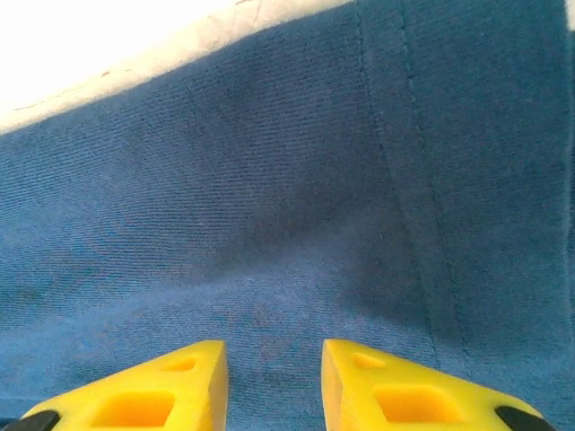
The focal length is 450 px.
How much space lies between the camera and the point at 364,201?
3.30 inches

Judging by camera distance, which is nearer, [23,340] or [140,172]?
[140,172]

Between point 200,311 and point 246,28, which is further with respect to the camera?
point 200,311

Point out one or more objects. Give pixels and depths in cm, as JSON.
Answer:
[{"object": "t-shirt", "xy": [249, 183], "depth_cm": 8.7}]

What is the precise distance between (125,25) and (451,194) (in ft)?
0.23

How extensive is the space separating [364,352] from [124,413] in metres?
0.04

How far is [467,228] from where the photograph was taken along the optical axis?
82mm

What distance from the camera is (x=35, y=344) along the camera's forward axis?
0.468ft

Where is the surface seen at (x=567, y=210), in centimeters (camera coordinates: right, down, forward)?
(4.7, -0.1, 7.6)

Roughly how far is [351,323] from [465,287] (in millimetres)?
28

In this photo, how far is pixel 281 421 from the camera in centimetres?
13.2

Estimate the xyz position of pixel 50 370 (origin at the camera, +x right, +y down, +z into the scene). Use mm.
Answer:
(-82, 54, 151)

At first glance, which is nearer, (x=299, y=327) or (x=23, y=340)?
(x=299, y=327)

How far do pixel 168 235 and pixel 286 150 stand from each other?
0.123 ft

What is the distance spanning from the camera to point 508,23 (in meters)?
0.06

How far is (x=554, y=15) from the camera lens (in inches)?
2.32

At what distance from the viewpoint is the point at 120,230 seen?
0.10 m

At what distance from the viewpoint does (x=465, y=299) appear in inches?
3.60
